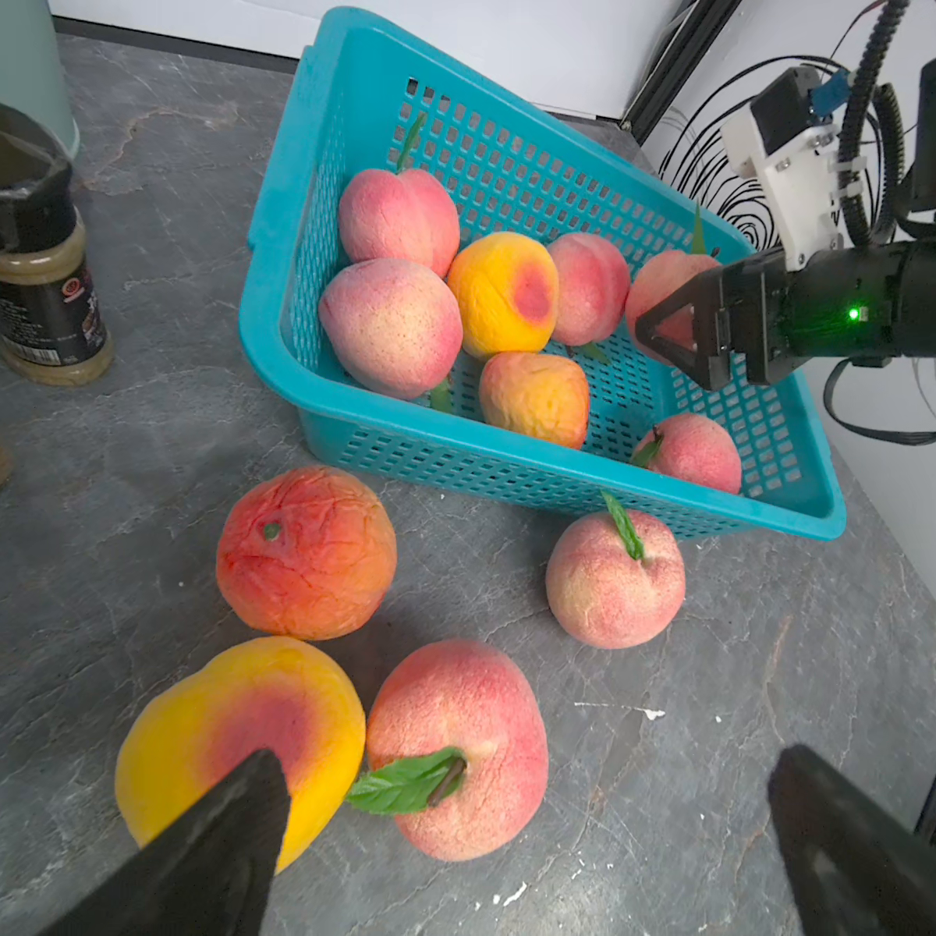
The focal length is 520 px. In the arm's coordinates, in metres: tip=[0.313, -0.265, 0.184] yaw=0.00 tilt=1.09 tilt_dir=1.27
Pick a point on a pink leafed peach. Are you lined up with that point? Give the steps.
Pink leafed peach: pixel (459, 737)
Where the gripper would land if it went straight down: (354, 791)
Error right in the picture ≈ 0.034 m
Error up in the picture ≈ 0.017 m
Picture right, in the arm's axes = (cos(yaw), sin(yaw)) = (cos(0.00), sin(0.00)) = (1.000, 0.000)
Picture up, in the arm's axes = (-sin(yaw), cos(yaw)) = (0.000, 1.000)
Move = error right × picture right + error up × picture up = 0.034 × (1.000, 0.000) + 0.017 × (0.000, 1.000) = (0.034, 0.017) m
New position = tip + move = (0.313, -0.265) + (0.034, 0.017) = (0.347, -0.248) m
Length of the move = √(0.034² + 0.017²) = 0.038 m
Lined up (within 0.02 m)? 0.038 ≥ 0.02, so no
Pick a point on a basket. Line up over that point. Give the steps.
Basket: pixel (286, 245)
Where the gripper would land if it went straight down: (354, 791)
Error right in the picture ≈ -0.070 m
Error up in the picture ≈ 0.176 m
Picture right, in the arm's axes = (cos(yaw), sin(yaw)) = (cos(0.00), sin(0.00)) = (1.000, 0.000)
Picture up, in the arm's axes = (-sin(yaw), cos(yaw)) = (0.000, 1.000)
Move = error right × picture right + error up × picture up = -0.070 × (1.000, 0.000) + 0.176 × (0.000, 1.000) = (-0.070, 0.176) m
New position = tip + move = (0.313, -0.265) + (-0.070, 0.176) = (0.243, -0.089) m
Length of the move = √((-0.070)² + 0.176²) = 0.189 m
Lined up before moving (within 0.02 m)? 0.189 ≥ 0.02, so no
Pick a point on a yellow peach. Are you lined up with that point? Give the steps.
Yellow peach: pixel (238, 728)
Where the gripper would land if it went straight down: (354, 791)
Error right in the picture ≈ -0.044 m
Error up in the picture ≈ 0.015 m
Picture right, in the arm's axes = (cos(yaw), sin(yaw)) = (cos(0.00), sin(0.00)) = (1.000, 0.000)
Picture up, in the arm's axes = (-sin(yaw), cos(yaw)) = (0.000, 1.000)
Move = error right × picture right + error up × picture up = -0.044 × (1.000, 0.000) + 0.015 × (0.000, 1.000) = (-0.044, 0.015) m
New position = tip + move = (0.313, -0.265) + (-0.044, 0.015) = (0.269, -0.250) m
Length of the move = √((-0.044)² + 0.015²) = 0.046 m
Lined up (within 0.02 m)? 0.046 ≥ 0.02, so no
